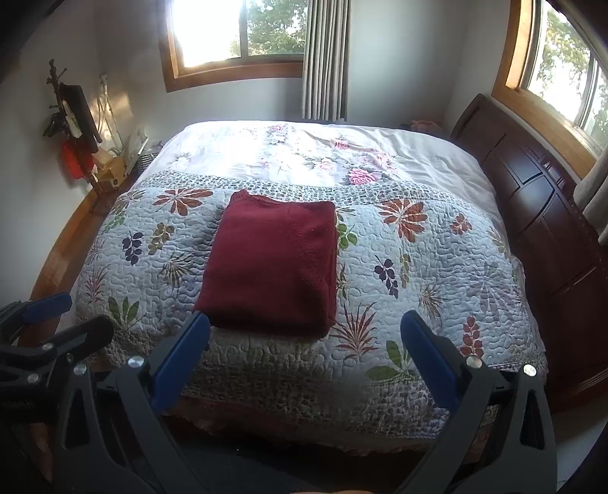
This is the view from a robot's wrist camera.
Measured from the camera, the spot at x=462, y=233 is 559 mm away.
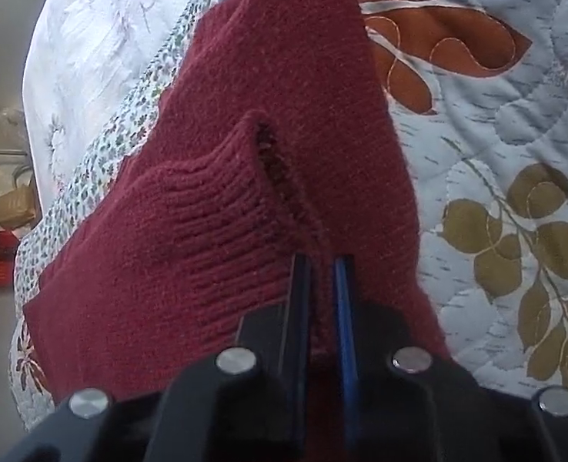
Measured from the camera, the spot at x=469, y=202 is 164 mm away.
